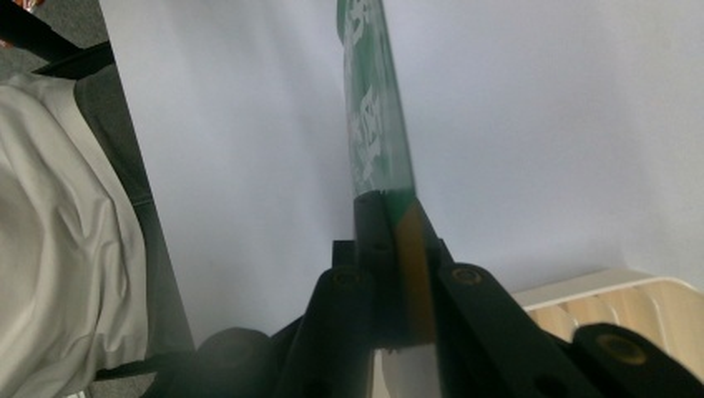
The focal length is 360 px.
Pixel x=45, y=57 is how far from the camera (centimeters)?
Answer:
53 centimeters
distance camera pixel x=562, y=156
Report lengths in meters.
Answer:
0.29 meters
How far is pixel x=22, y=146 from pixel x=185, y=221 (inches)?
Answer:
9 inches
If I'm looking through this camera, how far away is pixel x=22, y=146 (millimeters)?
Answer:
380 millimeters
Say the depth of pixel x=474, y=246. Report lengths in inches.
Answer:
12 inches
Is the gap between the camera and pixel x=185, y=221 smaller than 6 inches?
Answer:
no
